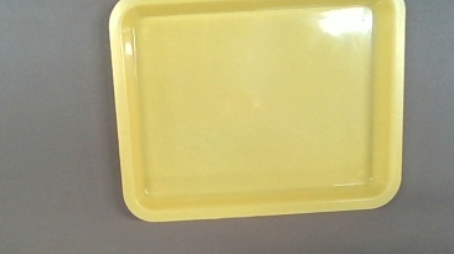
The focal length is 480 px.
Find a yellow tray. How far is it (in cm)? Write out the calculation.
Position in the image: (259, 94)
Edge pixels: (115, 108), (402, 92)
Span in pixels = sqrt((402 - 115)**2 + (108 - 92)**2) = 287 px
Real span ~ 33.3 cm
Distance = focal length * real span / span in pixels = 480 * 33.3 / 287 = 55.7 cm
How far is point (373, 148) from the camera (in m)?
0.588
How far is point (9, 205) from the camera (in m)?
0.599
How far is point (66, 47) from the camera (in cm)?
56.4
